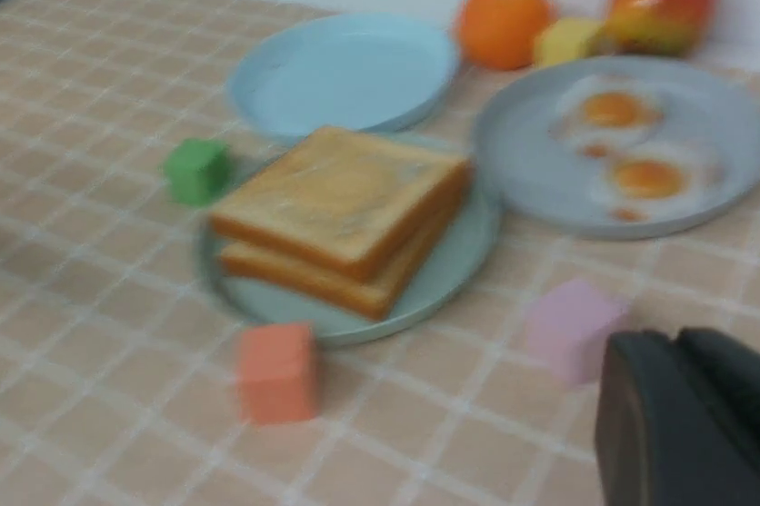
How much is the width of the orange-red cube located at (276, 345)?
3.9 cm
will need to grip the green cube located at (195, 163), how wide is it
4.5 cm
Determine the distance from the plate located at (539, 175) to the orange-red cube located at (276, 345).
22.3 cm
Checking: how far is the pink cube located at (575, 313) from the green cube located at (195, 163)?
27.8 cm
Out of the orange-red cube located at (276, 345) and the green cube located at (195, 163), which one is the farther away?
the green cube
